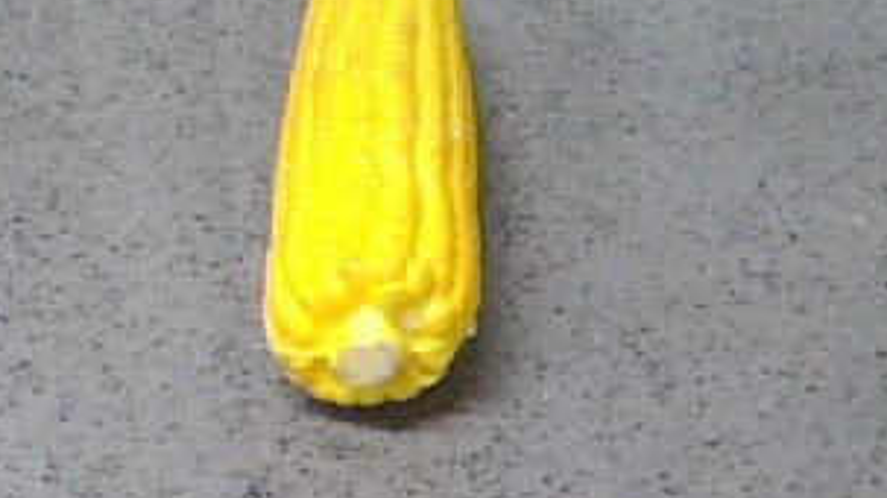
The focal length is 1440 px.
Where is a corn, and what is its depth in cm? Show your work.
Position in the image: (373, 265)
Endpoints: (279, 158), (475, 158)
Size in the image = 475 - 279 = 196 px
Actual size ≈ 4.6 cm
Depth = focal length * actual size / size in the image = 1440 * 4.6 / 196 = 33.8 cm
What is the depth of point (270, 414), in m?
0.345
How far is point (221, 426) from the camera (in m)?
0.344
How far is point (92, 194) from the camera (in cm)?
39.7
